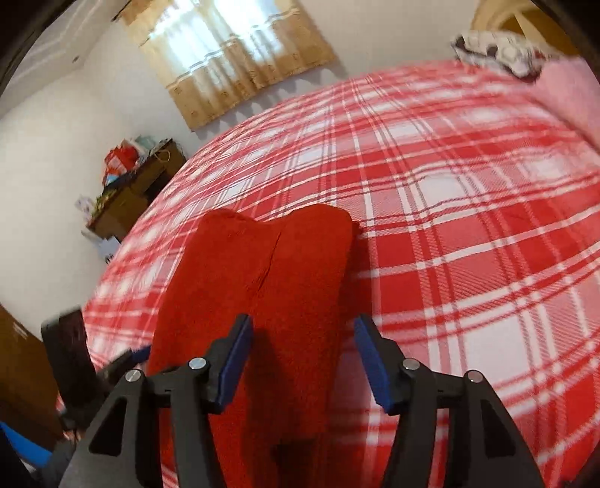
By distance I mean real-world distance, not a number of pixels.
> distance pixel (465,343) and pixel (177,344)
about 0.22 meters
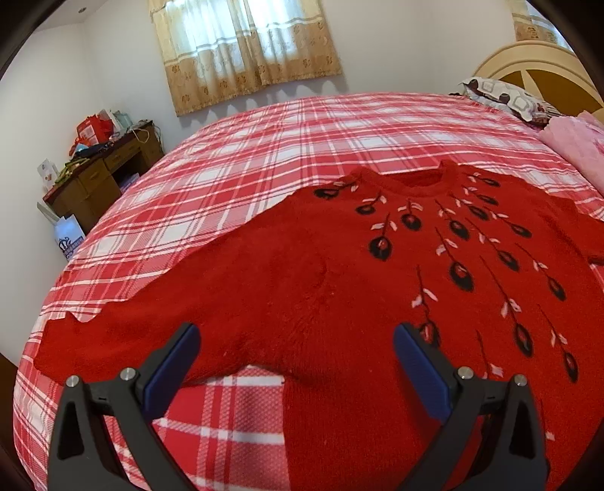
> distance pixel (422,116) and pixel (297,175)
about 0.48 meters
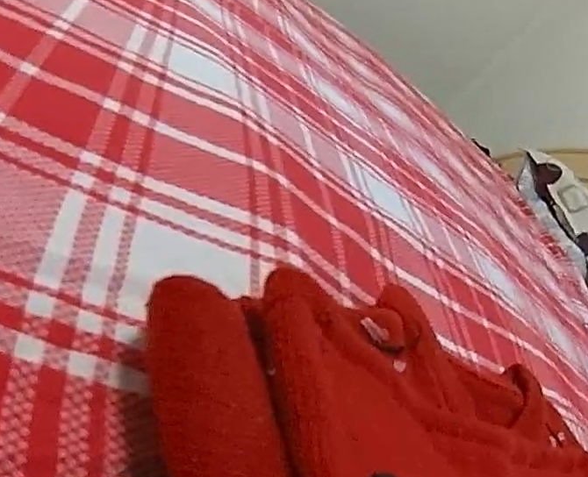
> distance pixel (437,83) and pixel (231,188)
about 2.13 meters
